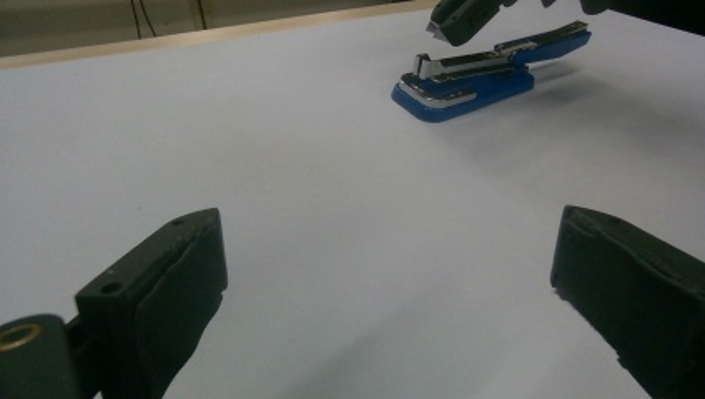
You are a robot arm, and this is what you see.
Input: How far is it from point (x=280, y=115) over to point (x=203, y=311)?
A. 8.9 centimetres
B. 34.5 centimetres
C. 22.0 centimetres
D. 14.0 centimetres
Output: C.
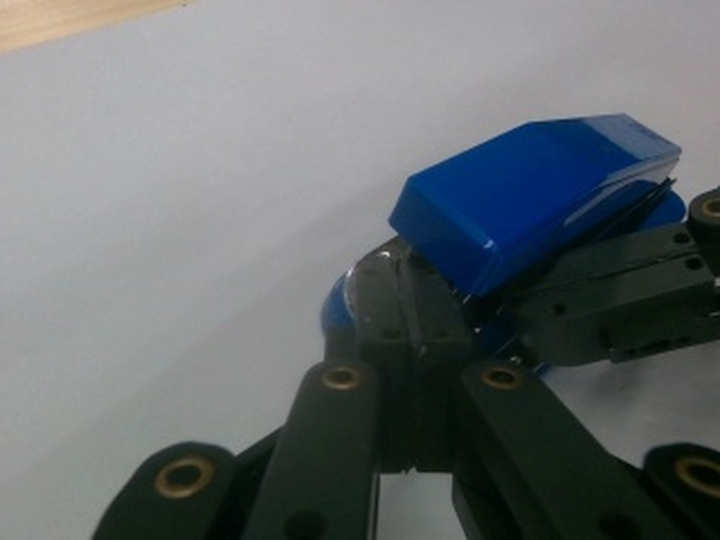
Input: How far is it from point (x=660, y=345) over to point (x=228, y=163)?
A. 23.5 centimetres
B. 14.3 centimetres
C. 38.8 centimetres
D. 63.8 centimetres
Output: B.
